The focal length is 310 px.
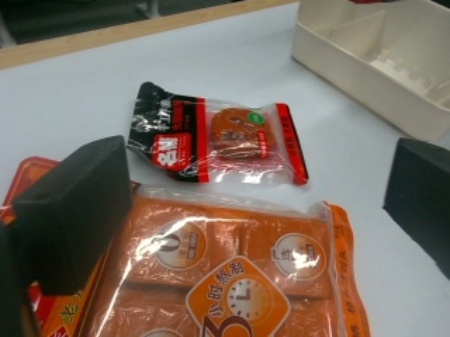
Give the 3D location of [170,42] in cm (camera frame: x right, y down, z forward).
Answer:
(-7.0, -16.5, 40.2)

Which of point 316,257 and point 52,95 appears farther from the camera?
point 52,95

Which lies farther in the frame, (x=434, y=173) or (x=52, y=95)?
(x=52, y=95)

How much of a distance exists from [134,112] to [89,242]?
0.226 metres

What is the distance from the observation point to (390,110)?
0.330 m

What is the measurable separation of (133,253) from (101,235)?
12.4cm

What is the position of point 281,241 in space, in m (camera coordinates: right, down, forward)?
(0.040, 0.050, 0.209)

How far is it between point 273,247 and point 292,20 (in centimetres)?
42.5

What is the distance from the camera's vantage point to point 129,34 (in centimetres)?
42.2

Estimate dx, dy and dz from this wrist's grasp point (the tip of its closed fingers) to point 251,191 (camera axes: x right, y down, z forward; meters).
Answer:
(0.013, 0.024, 0.153)

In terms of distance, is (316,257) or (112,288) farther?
(316,257)

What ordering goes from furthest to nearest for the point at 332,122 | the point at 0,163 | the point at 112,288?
1. the point at 332,122
2. the point at 0,163
3. the point at 112,288

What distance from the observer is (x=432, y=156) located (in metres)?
0.077

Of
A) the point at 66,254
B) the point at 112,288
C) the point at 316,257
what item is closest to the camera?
the point at 66,254

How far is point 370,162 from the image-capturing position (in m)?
0.303

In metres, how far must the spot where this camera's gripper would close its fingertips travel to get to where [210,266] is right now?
0.110

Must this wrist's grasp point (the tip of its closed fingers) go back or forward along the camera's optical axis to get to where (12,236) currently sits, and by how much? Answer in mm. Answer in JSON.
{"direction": "back", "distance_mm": 44}

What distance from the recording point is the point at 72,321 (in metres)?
0.171

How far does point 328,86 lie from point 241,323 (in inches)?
12.21

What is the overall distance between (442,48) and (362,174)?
0.752 ft

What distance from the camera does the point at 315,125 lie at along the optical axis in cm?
32.9

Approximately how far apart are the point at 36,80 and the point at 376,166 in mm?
357

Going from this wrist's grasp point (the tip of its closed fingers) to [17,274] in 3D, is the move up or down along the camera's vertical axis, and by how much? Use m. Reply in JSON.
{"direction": "down", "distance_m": 0.023}

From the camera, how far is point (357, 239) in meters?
0.242

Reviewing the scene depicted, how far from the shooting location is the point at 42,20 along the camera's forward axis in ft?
5.324

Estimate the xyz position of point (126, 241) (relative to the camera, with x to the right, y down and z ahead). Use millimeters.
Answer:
(-64, 47, 201)

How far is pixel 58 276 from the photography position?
0.068 metres
